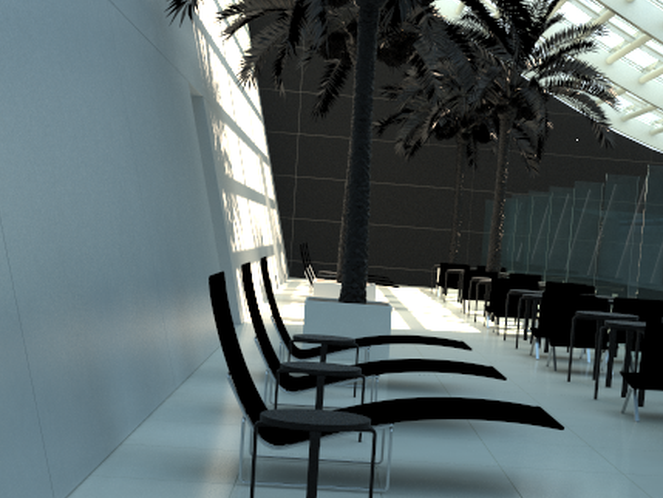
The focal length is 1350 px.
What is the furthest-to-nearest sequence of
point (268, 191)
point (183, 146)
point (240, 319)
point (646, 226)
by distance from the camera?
1. point (268, 191)
2. point (240, 319)
3. point (646, 226)
4. point (183, 146)

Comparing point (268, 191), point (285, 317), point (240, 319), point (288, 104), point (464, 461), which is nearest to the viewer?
point (464, 461)

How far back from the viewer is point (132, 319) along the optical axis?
997cm

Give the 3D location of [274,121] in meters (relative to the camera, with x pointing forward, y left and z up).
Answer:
(40.61, 1.64, 3.66)

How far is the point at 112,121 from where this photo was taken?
10704 millimetres

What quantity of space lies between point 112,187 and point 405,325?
495 inches

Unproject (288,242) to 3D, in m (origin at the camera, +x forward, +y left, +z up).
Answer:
(40.64, 1.26, 0.16)

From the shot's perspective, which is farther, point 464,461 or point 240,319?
point 240,319

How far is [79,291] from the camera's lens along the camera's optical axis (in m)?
8.21

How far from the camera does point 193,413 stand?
404 inches

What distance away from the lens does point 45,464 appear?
6572mm

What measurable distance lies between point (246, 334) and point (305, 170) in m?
22.8

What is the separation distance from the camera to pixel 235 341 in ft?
27.1

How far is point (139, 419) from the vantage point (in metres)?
9.52

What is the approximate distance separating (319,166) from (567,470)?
3226 centimetres

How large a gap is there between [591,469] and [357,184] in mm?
7636

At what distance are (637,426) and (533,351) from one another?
24.1ft

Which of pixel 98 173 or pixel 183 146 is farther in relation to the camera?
pixel 183 146

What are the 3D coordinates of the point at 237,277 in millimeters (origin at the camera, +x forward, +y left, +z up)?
(20525, 1404, -455)

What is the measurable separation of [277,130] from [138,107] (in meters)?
28.3

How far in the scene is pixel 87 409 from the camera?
7.80m

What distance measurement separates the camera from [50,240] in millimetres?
7635

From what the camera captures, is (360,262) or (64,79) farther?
(360,262)
